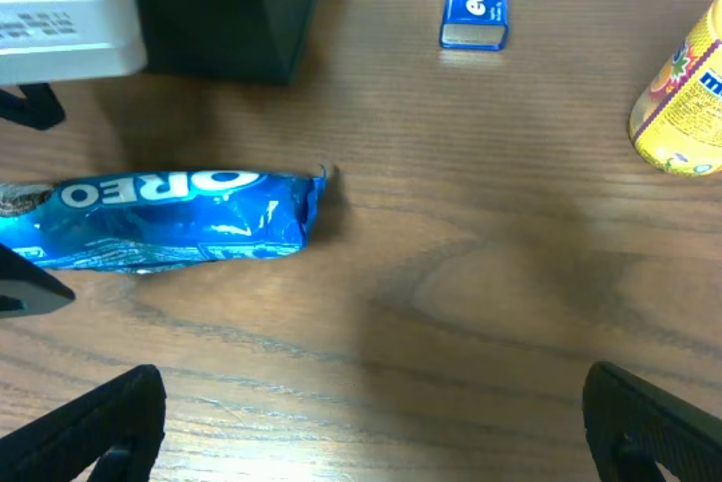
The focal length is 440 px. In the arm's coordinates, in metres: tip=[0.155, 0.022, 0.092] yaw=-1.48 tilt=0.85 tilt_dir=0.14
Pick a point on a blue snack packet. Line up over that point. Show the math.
Blue snack packet: at (145, 221)
Spot straight below the gripper: (380, 416)
Offset right in the picture ≈ -0.099 m
Offset up in the picture ≈ 0.073 m
Picture right, in the arm's axes = (cos(yaw), sin(yaw)) = (cos(-1.48), sin(-1.48)) = (0.091, -0.996)
Picture up, in the arm's axes = (-sin(yaw), cos(yaw)) = (0.996, 0.091)
Move = offset right · picture right + offset up · picture up = -0.099 · (0.091, -0.996) + 0.073 · (0.996, 0.091) = (0.064, 0.105) m
Goal = tip + move = (0.155, 0.022) + (0.064, 0.105) = (0.219, 0.127) m
Distance to move = √(0.064² + 0.105²) = 0.123 m
Lined up to begin with (within 0.02 m)? 0.123 ≥ 0.02, so no
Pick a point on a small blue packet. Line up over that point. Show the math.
Small blue packet: at (473, 28)
Spot straight below the gripper: (380, 416)
Offset right in the picture ≈ 0.055 m
Offset up in the picture ≈ 0.208 m
Picture right, in the arm's axes = (cos(yaw), sin(yaw)) = (cos(-1.48), sin(-1.48)) = (0.091, -0.996)
Picture up, in the arm's axes = (-sin(yaw), cos(yaw)) = (0.996, 0.091)
Move = offset right · picture right + offset up · picture up = 0.055 · (0.091, -0.996) + 0.208 · (0.996, 0.091) = (0.212, -0.036) m
Goal = tip + move = (0.155, 0.022) + (0.212, -0.036) = (0.367, -0.014) m
Distance to move = √(0.212² + (-0.036)²) = 0.215 m
Lined up to begin with (within 0.02 m)? 0.215 ≥ 0.02, so no
